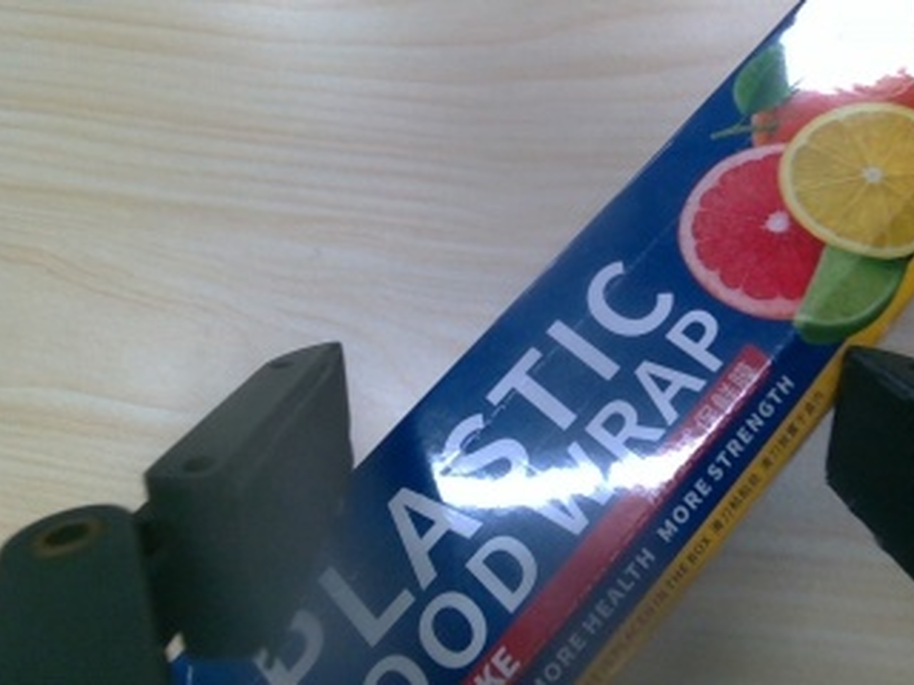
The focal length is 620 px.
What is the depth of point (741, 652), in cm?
13.4
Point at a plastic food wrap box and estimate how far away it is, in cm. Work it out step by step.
Position in the image: (552, 492)
Opposite edges: (565, 252), (787, 458)
Size in the image = sqrt((787 - 565)^2 + (458 - 252)^2) = 303 px
Actual size: about 4.3 cm
Depth = focal length * actual size / size in the image = 620 * 4.3 / 303 = 8.8 cm
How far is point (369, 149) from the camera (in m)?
0.179
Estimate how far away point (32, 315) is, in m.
0.172
